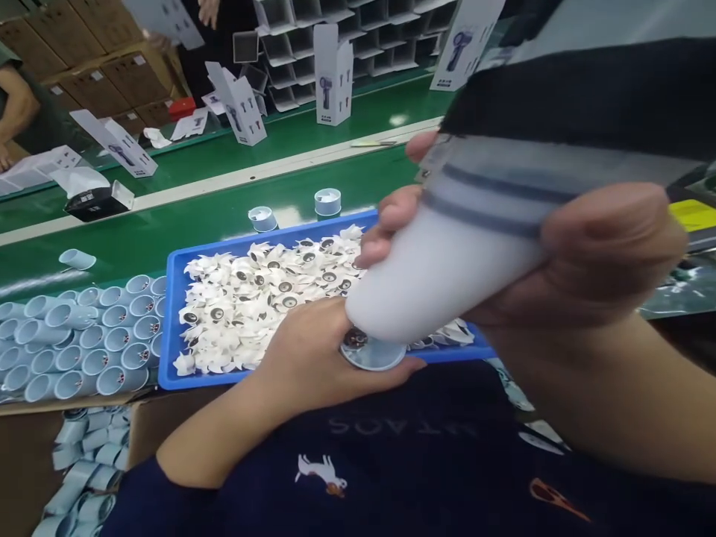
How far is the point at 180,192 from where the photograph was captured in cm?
55.0

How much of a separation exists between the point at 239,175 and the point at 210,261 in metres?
0.398

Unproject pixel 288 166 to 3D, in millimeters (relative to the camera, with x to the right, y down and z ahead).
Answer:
(-179, -364, 614)

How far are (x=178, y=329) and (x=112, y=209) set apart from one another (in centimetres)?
58.3

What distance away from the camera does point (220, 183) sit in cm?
57.8

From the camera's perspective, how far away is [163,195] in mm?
545

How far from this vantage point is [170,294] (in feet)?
1.030

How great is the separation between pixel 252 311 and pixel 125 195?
0.662 meters

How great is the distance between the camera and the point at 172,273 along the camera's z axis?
334mm

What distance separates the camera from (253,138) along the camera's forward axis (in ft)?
2.185

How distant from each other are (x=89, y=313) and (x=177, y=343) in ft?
0.657

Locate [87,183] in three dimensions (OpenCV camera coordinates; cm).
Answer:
(-68.3, -30.5, 41.5)

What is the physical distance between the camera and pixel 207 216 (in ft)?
2.088

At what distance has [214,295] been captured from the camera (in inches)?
13.38

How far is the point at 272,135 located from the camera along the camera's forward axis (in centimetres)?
77.0

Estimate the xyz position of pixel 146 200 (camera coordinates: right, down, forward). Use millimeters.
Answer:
(-609, -277, 537)

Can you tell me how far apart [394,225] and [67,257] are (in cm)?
73.8
